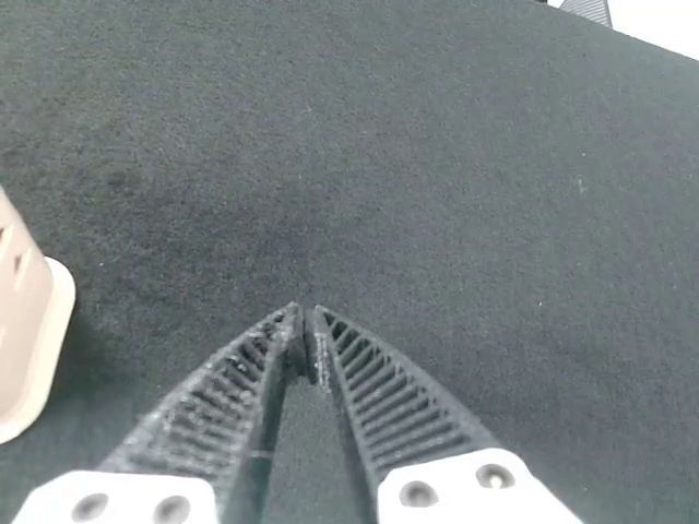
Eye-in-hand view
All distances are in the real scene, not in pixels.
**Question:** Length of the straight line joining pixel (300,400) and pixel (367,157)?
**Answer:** roughly 13.0 cm

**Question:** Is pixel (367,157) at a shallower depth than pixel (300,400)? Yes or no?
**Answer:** no

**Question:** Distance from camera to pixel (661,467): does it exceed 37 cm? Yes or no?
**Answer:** no

